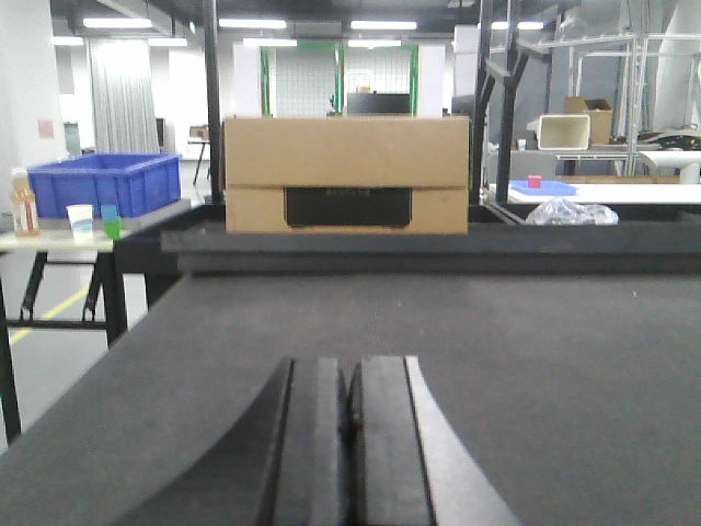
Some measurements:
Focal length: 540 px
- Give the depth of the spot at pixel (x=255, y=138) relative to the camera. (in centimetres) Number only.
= 99.7
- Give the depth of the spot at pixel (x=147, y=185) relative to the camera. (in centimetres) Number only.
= 167.0
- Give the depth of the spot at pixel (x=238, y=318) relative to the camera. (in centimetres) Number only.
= 80.6
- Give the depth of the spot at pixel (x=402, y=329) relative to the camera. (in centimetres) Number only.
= 75.1
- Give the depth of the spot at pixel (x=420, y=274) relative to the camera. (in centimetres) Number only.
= 100.5
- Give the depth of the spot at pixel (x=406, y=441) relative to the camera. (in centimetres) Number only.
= 8.2
